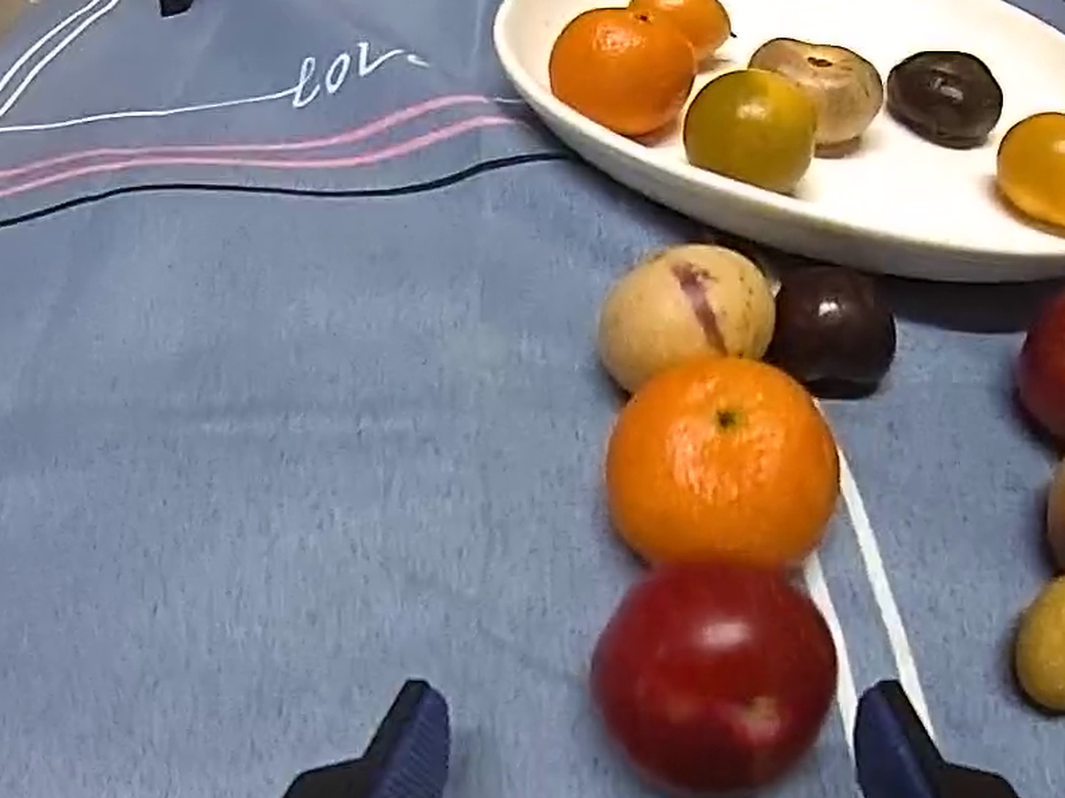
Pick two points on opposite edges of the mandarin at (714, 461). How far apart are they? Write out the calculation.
Actual size ≈ 4.3 cm
Edge pixels: (606, 457), (839, 467)
Apparent size = √((839 − 606)² + (467 − 457)²) = 233 px
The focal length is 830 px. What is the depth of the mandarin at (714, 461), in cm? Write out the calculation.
Distance = focal length × actual size ÷ apparent size = 830 × 4.3 ÷ 233 = 15.3 cm
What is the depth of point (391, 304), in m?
0.204
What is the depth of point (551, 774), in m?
0.136
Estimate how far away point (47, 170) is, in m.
0.233
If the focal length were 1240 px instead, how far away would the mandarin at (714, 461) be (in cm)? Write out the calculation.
Distance = focal length × actual size ÷ apparent size = 1240 × 4.3 ÷ 233 = 22.9 cm
